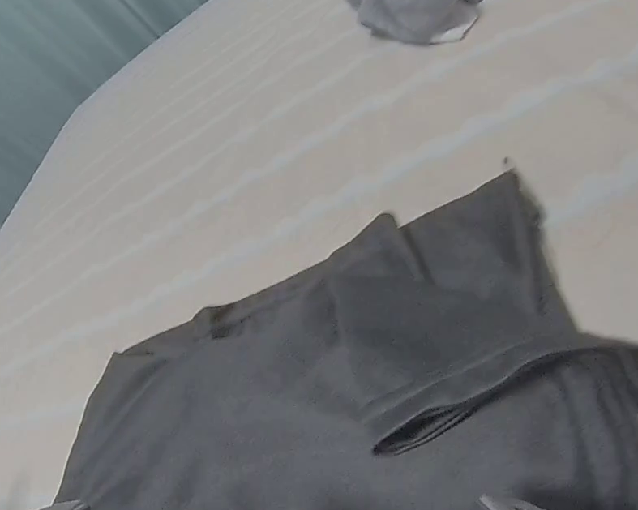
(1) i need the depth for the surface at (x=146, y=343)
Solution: Somewhere near 26.3 centimetres.
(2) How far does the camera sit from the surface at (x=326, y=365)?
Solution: About 17.1 centimetres.
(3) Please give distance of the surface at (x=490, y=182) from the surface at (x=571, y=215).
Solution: My estimate is 4.0 centimetres.
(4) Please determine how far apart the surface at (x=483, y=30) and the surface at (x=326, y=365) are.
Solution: It comes to 27.5 centimetres.
